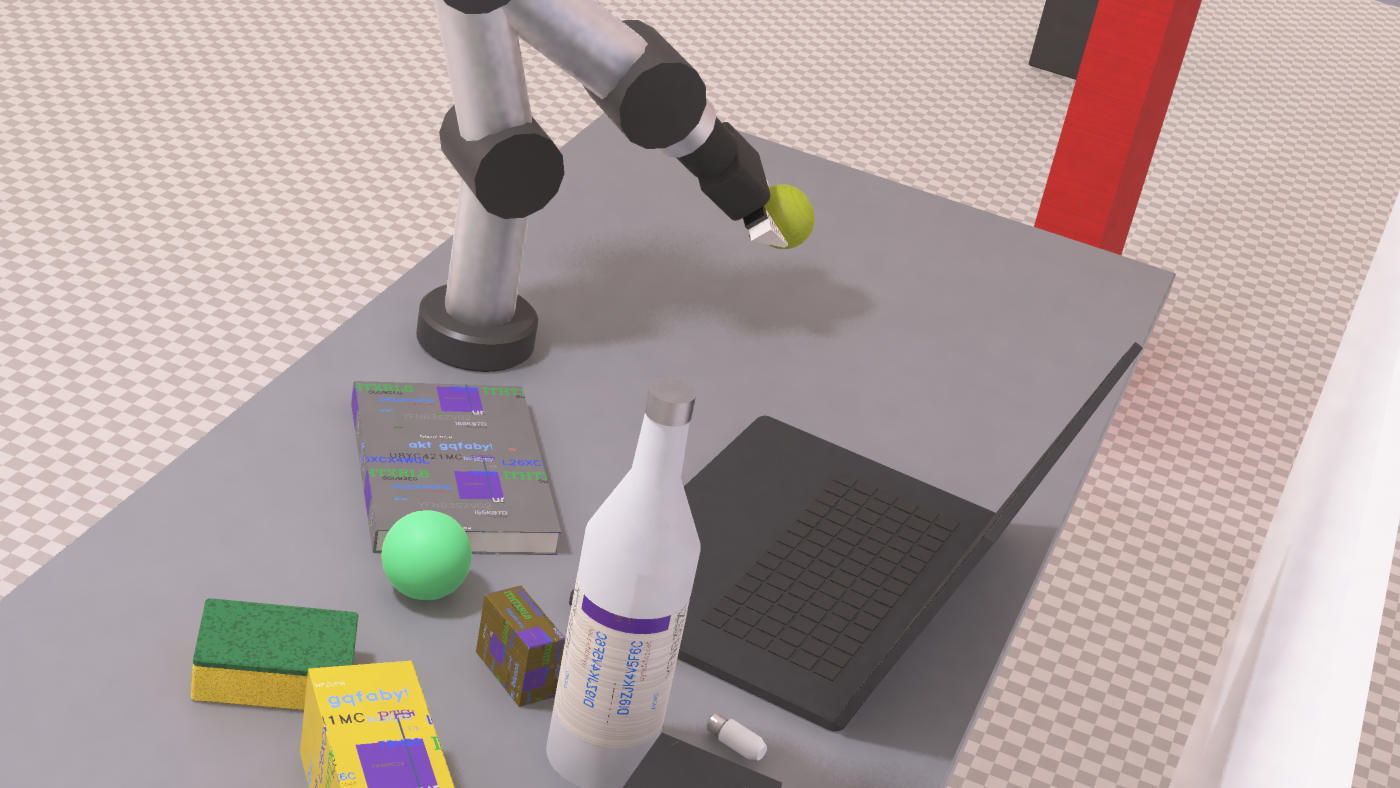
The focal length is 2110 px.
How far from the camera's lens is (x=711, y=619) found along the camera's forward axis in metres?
1.598

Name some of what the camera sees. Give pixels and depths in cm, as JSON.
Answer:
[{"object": "book", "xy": [454, 463], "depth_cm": 169.8}, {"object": "plug", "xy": [737, 737], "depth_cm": 148.5}]

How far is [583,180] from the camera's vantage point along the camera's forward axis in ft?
7.301

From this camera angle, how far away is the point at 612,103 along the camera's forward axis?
1777mm

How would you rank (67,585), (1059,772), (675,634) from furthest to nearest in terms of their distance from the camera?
1. (1059,772)
2. (67,585)
3. (675,634)

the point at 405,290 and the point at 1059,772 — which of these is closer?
the point at 405,290

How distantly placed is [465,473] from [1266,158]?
3.175 meters

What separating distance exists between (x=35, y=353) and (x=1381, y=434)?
7.284 ft

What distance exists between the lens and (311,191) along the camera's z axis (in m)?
3.603

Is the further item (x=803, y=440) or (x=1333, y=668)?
(x=803, y=440)

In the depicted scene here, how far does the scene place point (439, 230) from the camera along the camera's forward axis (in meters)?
3.565

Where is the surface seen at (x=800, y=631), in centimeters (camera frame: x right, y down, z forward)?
(7.7, 18.1, 160.6)

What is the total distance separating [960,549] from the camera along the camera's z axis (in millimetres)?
1739

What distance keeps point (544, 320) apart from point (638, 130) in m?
0.253

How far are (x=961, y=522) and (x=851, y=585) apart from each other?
151 mm

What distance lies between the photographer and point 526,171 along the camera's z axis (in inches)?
69.93

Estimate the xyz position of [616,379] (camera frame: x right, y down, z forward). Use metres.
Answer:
(-0.075, -0.013, 1.895)

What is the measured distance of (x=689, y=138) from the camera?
1.834 meters
